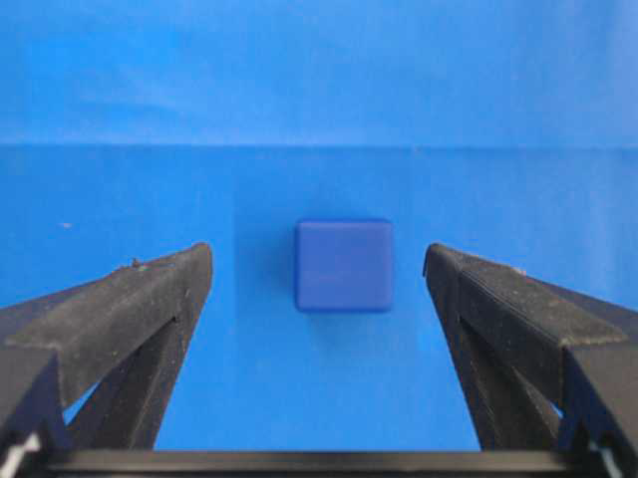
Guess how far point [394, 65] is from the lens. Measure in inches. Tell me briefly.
Point [394, 65] lies at roughly 11.7 inches from the camera.
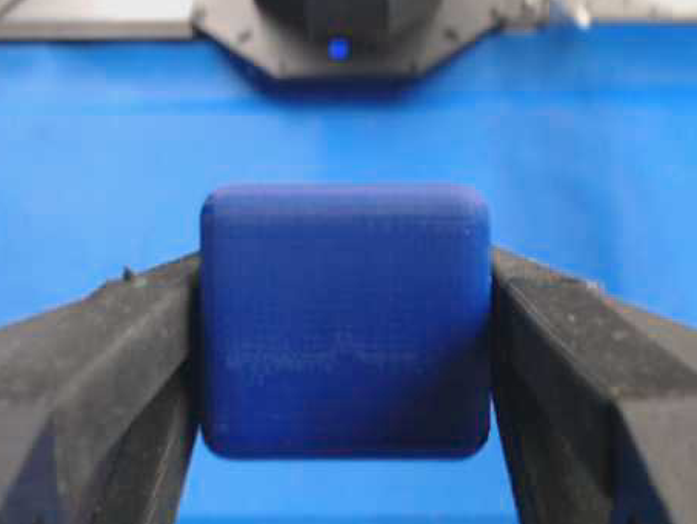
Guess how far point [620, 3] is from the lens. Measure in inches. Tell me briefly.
Point [620, 3] lies at roughly 26.3 inches from the camera.
